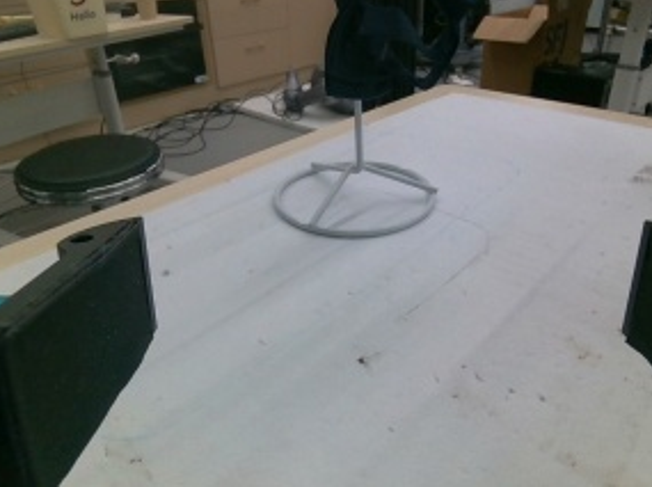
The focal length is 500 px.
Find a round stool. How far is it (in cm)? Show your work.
Position in the image: (90, 170)
Edge pixels: (17, 170), (161, 170)
Size in pixels = 161 - 17 = 144 px
Actual size: about 30.8 cm
Distance = focal length * actual size / size in pixels = 500 * 30.8 / 144 = 106.9 cm
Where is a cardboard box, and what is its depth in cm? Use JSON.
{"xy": [531, 37], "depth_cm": 207.5}
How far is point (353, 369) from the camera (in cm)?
25.4
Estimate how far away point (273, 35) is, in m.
2.98
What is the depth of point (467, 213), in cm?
39.5
